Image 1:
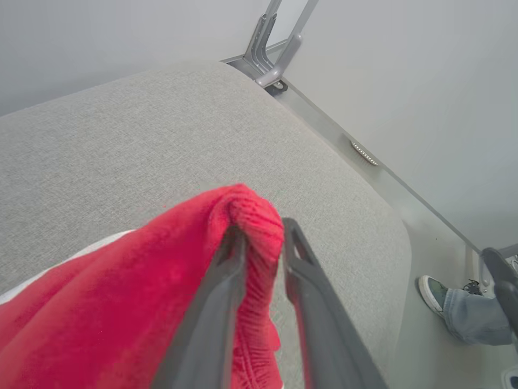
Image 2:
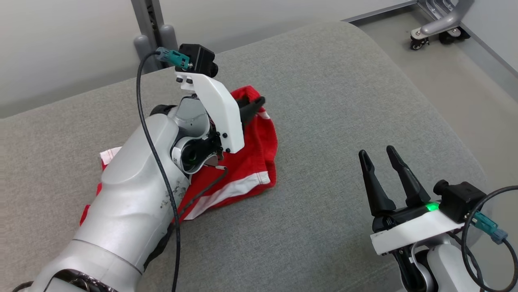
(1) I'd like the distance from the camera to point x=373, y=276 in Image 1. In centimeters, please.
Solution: Roughly 34.9 cm.
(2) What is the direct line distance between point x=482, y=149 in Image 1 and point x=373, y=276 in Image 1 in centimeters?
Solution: Roughly 84.4 cm.
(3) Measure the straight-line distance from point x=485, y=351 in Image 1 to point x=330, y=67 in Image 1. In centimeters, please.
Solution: Roughly 109.7 cm.
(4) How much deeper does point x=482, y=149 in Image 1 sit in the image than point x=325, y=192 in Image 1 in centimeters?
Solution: Roughly 48.2 cm.
